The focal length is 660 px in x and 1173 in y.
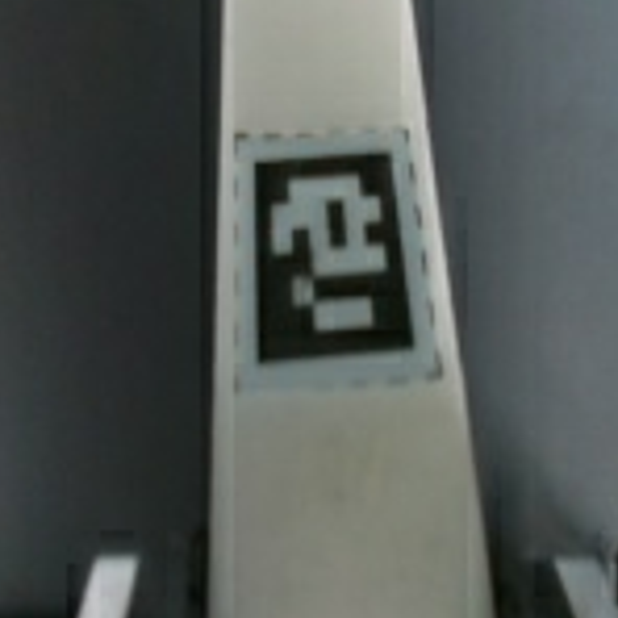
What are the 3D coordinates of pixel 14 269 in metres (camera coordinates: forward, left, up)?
(0.309, 0.138, 0.011)

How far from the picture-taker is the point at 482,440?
404mm

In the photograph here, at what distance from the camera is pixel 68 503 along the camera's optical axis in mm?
401

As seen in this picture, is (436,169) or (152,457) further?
(152,457)

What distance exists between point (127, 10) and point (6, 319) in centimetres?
12.6

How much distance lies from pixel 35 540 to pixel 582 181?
0.338m

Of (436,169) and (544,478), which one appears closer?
(436,169)

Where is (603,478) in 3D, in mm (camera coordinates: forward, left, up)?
(434, -191, -62)

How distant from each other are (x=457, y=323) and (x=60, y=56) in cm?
21.0

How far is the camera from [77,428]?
1.206 ft

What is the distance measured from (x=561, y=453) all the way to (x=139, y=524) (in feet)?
0.870

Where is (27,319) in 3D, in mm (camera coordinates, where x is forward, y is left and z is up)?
(325, 139, -3)

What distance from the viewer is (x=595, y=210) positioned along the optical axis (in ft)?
1.060

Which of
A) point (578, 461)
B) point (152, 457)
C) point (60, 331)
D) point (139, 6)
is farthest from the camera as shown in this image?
point (578, 461)

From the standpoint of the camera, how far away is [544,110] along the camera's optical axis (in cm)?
29.1

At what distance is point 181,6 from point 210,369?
13.2cm

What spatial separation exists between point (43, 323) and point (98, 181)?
0.065m

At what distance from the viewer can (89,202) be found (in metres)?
0.294

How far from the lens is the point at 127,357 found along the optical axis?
0.343m

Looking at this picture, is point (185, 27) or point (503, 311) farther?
point (503, 311)

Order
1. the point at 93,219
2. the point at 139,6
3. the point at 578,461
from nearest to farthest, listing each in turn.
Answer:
the point at 139,6, the point at 93,219, the point at 578,461

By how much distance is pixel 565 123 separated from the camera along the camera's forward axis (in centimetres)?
29.6

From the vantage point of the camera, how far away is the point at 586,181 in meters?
0.314
